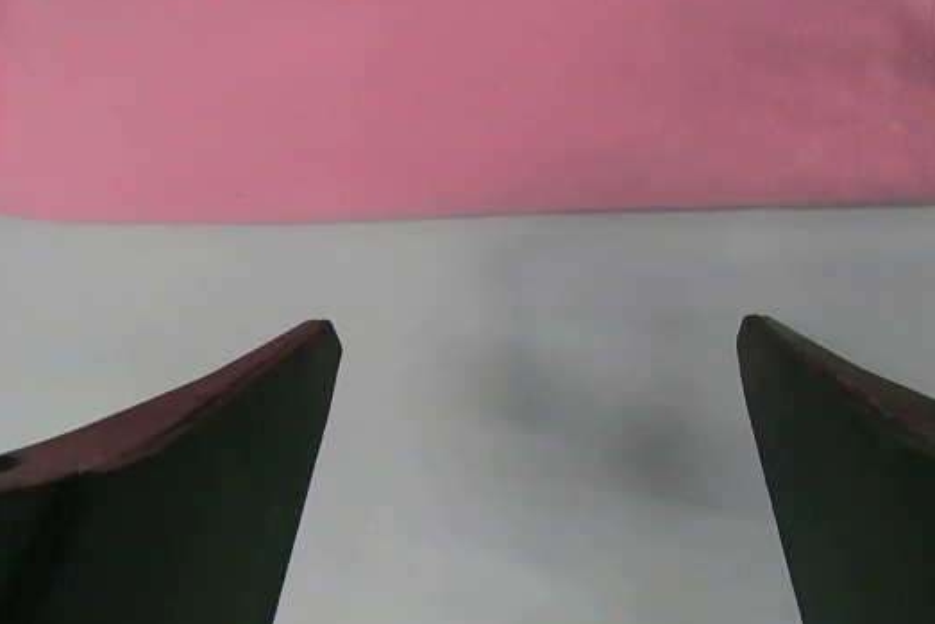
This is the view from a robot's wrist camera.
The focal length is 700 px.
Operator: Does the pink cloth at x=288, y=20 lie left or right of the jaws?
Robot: Left.
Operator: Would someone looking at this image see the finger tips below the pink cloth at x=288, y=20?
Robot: Yes.
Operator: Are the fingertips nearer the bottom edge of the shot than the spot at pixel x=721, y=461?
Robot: No.
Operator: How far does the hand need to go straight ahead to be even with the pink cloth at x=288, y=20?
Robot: 4.7 in.
